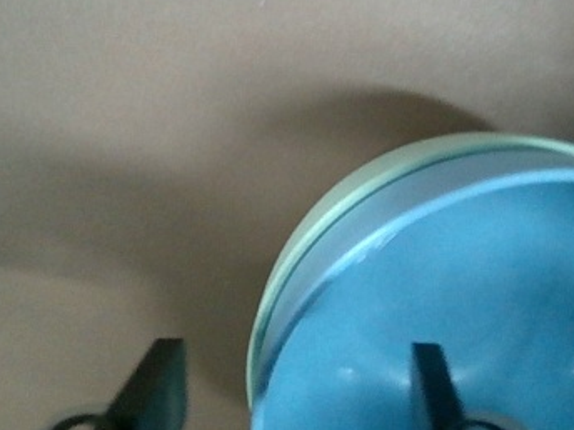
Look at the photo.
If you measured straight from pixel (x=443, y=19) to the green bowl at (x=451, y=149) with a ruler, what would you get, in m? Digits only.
0.059
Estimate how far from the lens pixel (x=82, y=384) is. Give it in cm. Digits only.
23.7
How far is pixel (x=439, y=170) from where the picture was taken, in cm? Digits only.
15.0
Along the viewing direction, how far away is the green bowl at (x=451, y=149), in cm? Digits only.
15.9
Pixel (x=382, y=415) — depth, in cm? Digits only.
20.7
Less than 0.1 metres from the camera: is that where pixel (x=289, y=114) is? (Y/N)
N
